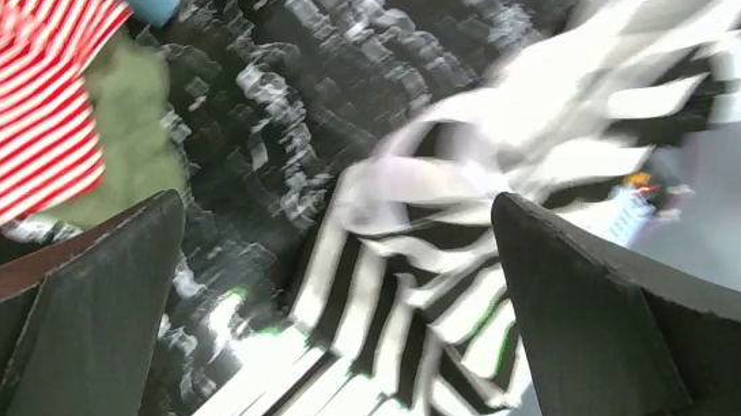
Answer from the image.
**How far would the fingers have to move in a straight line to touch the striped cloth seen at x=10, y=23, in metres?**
0.290 metres

